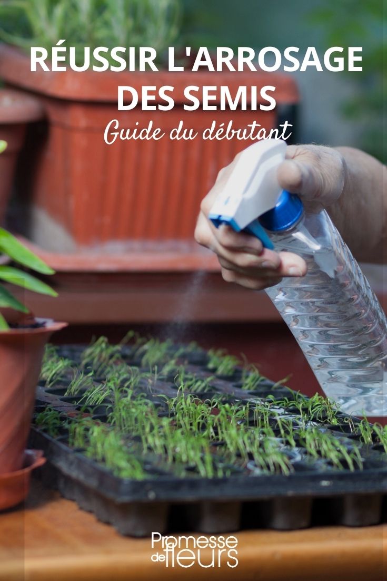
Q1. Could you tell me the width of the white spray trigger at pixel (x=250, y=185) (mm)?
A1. 35

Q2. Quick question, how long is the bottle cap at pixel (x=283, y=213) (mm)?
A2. 30

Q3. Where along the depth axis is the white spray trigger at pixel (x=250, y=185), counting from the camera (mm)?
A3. 825

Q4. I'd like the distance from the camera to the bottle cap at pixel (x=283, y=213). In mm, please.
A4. 851

